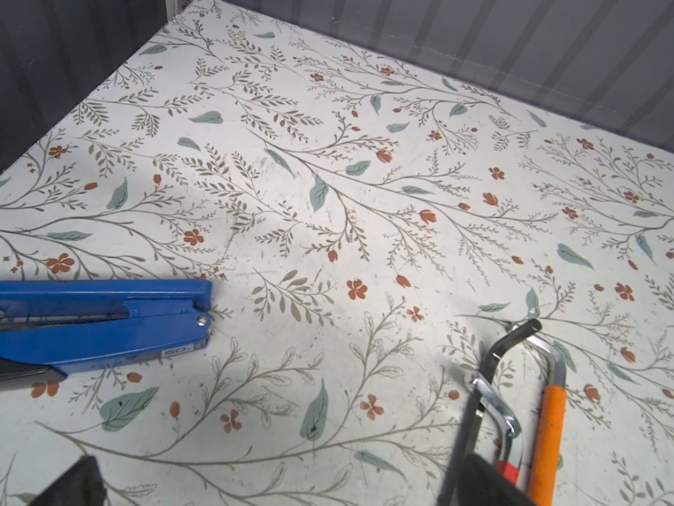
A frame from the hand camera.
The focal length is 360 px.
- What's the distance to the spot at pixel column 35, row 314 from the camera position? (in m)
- 0.184 m
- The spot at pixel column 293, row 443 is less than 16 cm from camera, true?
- No
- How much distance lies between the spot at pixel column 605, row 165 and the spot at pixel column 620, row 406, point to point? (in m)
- 0.274 m
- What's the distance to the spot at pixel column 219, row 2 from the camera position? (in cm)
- 46.2 cm
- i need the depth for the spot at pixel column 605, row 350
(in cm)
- 30.6 cm
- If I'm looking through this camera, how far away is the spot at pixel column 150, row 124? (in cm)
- 31.3 cm
